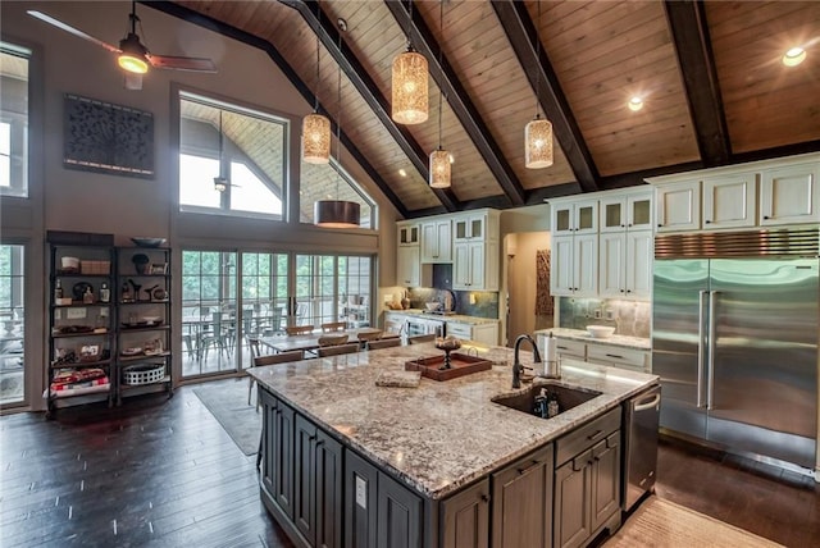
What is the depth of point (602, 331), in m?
4.637
